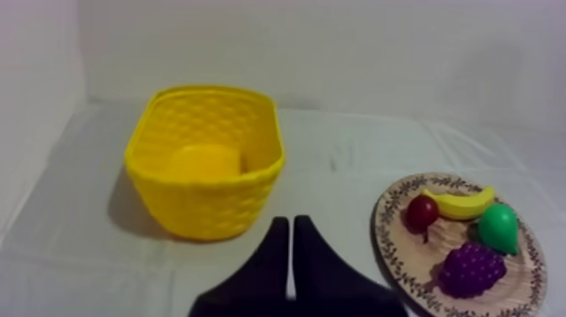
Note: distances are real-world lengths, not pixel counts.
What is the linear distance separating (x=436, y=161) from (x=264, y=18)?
18.06 inches

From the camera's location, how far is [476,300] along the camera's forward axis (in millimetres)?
358

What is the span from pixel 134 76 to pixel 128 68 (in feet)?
0.07

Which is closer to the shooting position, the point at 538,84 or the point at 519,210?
the point at 519,210

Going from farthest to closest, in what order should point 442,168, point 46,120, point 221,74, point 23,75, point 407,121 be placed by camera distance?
point 407,121, point 221,74, point 442,168, point 46,120, point 23,75

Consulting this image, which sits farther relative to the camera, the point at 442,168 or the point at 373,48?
the point at 373,48

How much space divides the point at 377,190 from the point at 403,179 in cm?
5.7

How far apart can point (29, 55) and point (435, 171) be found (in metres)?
0.78

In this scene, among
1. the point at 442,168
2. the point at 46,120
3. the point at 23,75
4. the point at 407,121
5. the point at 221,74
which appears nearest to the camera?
the point at 23,75

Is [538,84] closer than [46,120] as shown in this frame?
No

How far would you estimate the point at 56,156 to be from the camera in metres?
0.50

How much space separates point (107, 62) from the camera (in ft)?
2.02

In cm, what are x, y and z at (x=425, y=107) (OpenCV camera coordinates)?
(36.2, -13.6, 76.4)

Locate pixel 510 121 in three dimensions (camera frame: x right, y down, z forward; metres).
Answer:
(0.702, -0.121, 0.819)

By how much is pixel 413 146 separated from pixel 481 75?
32.1 cm

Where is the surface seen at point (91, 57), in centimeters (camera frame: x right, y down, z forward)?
(-42.3, -22.8, 60.3)

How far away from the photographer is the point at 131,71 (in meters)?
0.64

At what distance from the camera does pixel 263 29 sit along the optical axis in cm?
62.6

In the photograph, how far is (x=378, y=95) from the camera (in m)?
0.73

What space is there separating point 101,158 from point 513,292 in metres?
0.71

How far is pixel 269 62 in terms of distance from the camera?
66.7cm

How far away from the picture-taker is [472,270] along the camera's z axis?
34.9 centimetres

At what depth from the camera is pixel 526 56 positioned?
700mm
